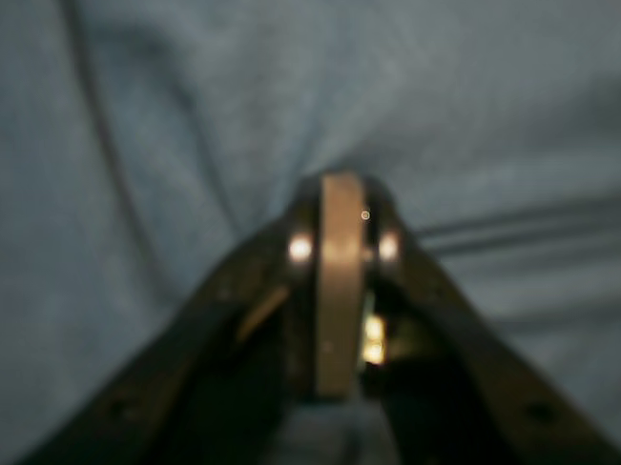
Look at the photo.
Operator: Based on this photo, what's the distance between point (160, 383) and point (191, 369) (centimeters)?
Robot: 0.5 centimeters
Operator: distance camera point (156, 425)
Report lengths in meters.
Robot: 0.060 meters
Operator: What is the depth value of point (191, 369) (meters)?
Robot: 0.070 meters
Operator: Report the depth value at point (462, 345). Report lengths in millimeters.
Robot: 73 millimeters
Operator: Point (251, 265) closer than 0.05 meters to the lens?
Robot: No
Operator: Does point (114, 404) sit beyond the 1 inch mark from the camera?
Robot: Yes
